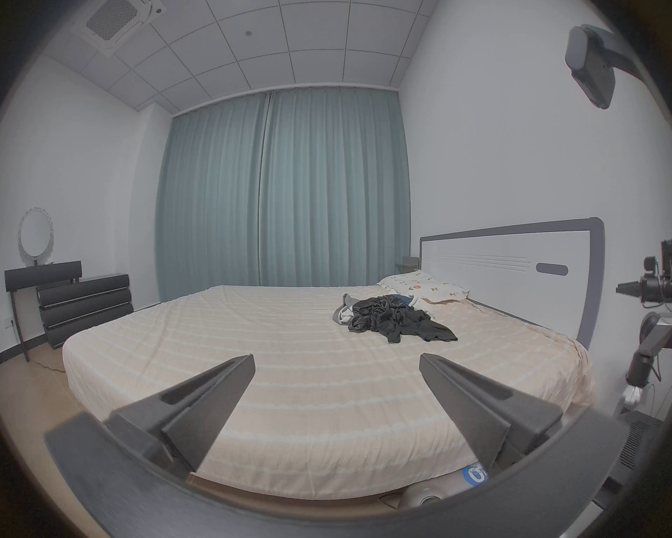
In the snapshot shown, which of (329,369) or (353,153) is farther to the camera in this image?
(353,153)

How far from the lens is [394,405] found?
325 mm

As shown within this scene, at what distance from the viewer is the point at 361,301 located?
813mm

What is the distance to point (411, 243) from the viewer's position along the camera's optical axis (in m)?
1.961

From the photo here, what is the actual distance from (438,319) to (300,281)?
4.868 ft

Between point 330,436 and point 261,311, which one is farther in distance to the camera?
point 261,311

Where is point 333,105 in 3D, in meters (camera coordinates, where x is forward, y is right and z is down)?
(1.785, -0.017, -2.034)

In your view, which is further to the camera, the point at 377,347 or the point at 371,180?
the point at 371,180

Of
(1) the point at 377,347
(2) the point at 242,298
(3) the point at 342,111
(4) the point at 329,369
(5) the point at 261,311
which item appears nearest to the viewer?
(4) the point at 329,369

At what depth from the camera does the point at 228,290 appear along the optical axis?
1431 millimetres

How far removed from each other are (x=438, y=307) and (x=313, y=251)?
1.365 m

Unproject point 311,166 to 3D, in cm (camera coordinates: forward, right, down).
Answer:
(186.1, -25.9, -114.8)

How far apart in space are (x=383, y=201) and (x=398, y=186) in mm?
270

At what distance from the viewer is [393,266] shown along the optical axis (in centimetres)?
203.6

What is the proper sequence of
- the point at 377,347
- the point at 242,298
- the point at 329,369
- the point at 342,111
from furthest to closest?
1. the point at 342,111
2. the point at 242,298
3. the point at 377,347
4. the point at 329,369

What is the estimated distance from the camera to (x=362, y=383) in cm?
40.9

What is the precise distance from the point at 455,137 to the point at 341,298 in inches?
57.14

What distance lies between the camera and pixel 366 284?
6.705 feet

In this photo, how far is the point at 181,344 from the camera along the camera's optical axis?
514mm

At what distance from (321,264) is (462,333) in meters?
1.535

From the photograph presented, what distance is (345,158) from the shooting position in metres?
1.863

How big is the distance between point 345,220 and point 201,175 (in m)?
1.921

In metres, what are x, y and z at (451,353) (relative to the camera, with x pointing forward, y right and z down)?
(0.493, 0.378, 0.274)
